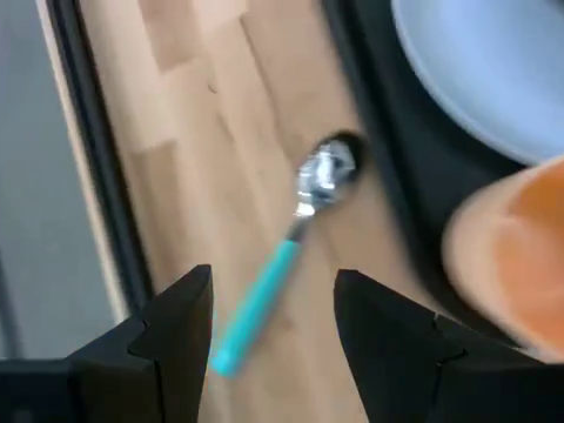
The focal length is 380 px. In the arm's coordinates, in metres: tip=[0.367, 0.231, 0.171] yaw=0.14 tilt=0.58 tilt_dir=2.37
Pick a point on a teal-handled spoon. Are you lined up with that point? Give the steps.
Teal-handled spoon: pixel (283, 264)
Going straight down, the gripper lands at: (343, 264)
Offset right in the picture ≈ -0.037 m
Offset up in the picture ≈ 0.000 m
Picture right, in the arm's axes = (cos(yaw), sin(yaw)) = (cos(0.14), sin(0.14)) = (0.990, 0.140)
Picture up, in the arm's axes = (-sin(yaw), cos(yaw)) = (-0.140, 0.990)
Move = offset right × picture right + offset up × picture up = -0.037 × (0.990, 0.140) + 0.000 × (-0.140, 0.990) = (-0.037, -0.005) m
Target = tip + move = (0.367, 0.231) + (-0.037, -0.005) = (0.330, 0.226) m
Distance to move = √((-0.037)² + (-0.005)²) = 0.037 m
Lined up (within 0.02 m)? 0.037 ≥ 0.02, so no
